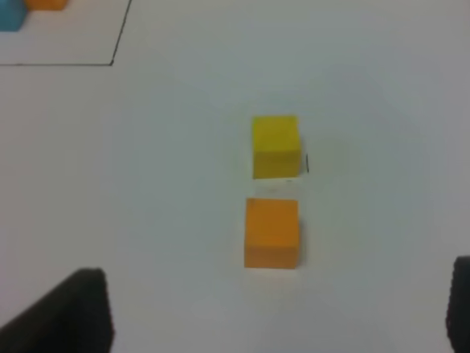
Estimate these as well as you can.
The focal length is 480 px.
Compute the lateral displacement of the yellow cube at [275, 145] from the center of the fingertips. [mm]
right by 13 mm
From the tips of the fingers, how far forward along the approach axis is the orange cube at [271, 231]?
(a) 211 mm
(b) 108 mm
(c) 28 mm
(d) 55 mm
a
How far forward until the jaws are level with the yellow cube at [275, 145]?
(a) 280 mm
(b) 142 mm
a
